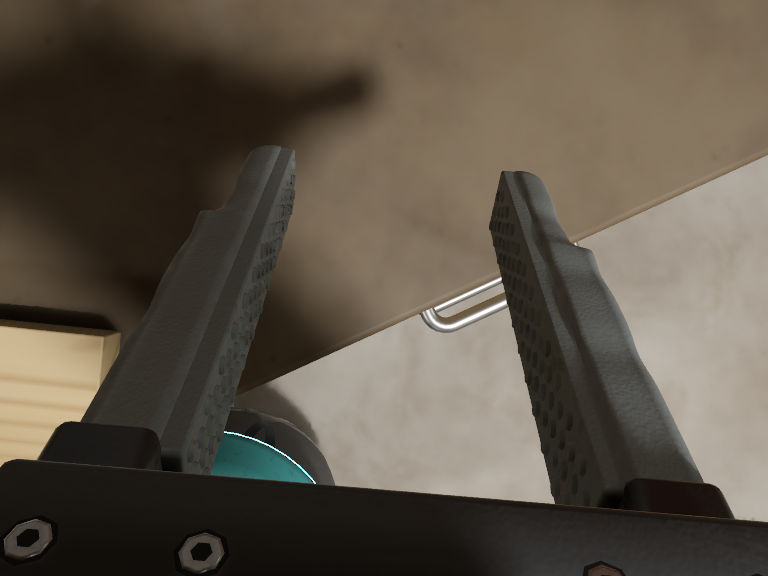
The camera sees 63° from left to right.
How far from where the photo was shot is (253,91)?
287 mm

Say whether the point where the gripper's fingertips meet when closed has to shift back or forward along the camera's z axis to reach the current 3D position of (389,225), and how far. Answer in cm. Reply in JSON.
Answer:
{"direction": "forward", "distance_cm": 12.5}

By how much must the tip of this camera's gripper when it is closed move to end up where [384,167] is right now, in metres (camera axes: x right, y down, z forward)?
(-0.003, -0.029, 0.124)

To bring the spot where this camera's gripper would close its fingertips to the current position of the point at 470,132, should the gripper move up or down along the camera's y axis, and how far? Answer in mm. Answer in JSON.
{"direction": "up", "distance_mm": 45}

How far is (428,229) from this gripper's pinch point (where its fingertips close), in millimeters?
127

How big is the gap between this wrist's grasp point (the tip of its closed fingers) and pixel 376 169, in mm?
127

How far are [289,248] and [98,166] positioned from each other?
9.4cm

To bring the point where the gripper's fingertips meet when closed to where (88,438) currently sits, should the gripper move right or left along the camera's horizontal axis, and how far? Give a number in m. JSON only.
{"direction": "left", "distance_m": 0.038}

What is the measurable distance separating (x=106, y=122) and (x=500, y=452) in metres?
1.045

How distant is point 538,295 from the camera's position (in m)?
0.118

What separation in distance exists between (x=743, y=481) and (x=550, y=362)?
1334mm

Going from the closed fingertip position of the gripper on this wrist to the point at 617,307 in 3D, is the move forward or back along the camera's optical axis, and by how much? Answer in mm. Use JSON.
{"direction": "back", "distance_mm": 52}

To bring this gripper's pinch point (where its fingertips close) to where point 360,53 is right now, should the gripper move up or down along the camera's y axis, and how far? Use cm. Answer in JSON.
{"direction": "up", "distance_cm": 8.1}

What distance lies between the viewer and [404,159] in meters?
0.290

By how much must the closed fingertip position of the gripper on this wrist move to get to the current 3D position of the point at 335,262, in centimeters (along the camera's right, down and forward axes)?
(-2.5, 1.5, 12.5)

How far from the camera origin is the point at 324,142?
0.289m

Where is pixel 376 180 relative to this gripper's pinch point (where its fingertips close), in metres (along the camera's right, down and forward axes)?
(-0.006, -0.023, 0.124)

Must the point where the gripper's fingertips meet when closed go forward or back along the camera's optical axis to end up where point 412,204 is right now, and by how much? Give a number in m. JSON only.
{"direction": "forward", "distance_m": 0.125}

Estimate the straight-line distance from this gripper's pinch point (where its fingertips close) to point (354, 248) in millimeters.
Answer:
126

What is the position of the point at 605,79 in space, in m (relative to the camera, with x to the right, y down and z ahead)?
(0.102, -0.096, 0.291)
